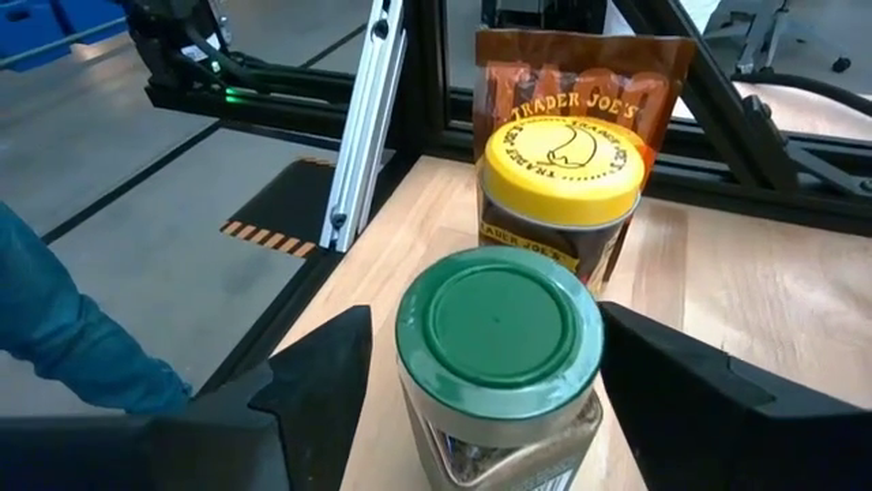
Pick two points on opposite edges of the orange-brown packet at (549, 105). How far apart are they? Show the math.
True span ≈ 7.8 cm
Endpoints: (474, 102), (671, 112)
Span in pixels = √((671 - 474)² + (112 - 102)²) = 197 px
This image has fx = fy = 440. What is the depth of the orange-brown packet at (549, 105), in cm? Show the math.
Depth = focal length × true span / span in pixels = 440 × 7.8 / 197 = 17.4 cm
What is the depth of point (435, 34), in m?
0.272
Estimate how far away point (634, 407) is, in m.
0.085
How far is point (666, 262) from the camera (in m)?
0.245
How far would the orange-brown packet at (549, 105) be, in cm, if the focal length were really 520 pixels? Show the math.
Depth = focal length × true span / span in pixels = 520 × 7.8 / 197 = 20.6 cm
